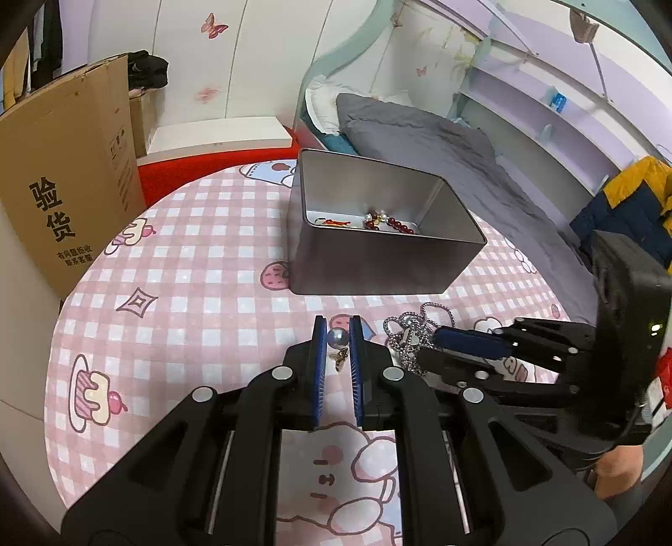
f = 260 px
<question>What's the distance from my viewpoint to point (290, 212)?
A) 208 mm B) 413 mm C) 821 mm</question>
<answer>A)</answer>
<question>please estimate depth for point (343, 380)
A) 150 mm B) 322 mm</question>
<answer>A)</answer>
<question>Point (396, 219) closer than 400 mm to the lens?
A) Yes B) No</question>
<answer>A)</answer>
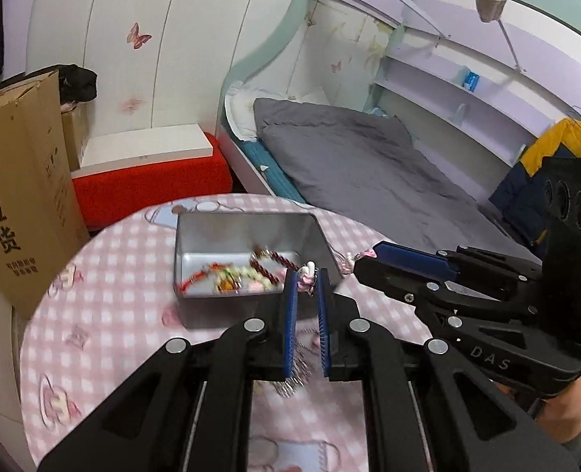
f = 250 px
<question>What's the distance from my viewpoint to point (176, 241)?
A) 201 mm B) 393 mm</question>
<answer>A)</answer>
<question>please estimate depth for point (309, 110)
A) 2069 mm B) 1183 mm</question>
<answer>B)</answer>
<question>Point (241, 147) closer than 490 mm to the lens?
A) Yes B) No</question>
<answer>B)</answer>
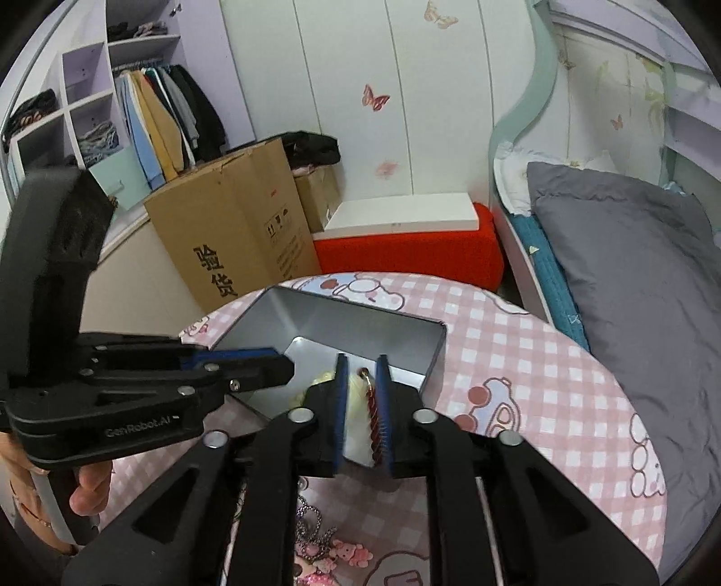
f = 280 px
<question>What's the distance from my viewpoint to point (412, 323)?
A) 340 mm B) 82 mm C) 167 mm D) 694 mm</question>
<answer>C)</answer>
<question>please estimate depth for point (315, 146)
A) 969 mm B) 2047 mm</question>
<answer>A)</answer>
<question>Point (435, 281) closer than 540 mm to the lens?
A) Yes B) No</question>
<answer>A)</answer>
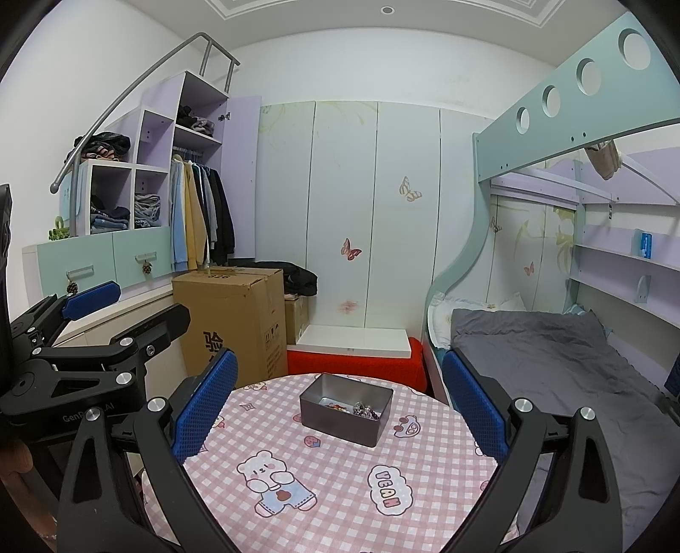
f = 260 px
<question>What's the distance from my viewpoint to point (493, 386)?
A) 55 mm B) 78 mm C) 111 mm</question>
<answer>B)</answer>
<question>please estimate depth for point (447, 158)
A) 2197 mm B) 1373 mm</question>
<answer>B)</answer>
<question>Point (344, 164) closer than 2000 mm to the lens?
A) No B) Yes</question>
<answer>B)</answer>
